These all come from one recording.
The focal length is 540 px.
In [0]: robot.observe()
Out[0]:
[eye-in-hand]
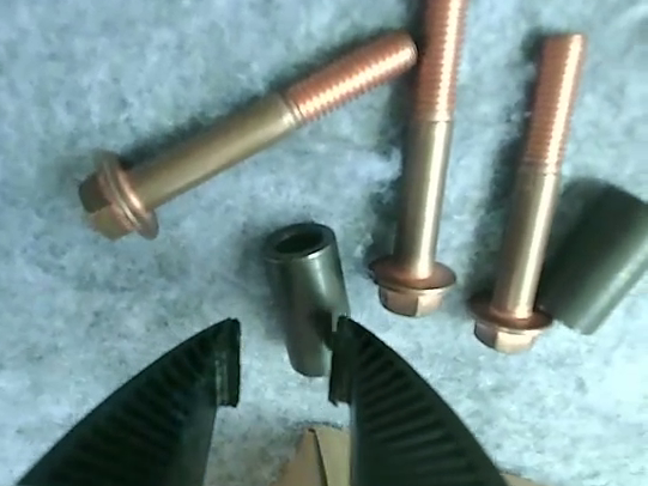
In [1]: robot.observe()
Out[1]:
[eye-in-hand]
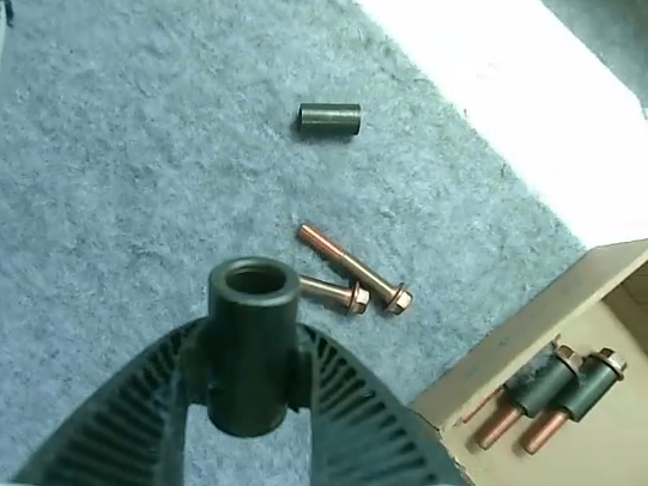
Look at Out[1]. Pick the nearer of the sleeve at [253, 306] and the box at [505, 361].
The sleeve.

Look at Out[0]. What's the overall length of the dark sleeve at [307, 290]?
Approx. 0.038 m.

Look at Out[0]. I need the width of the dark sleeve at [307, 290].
Approx. 0.017 m.

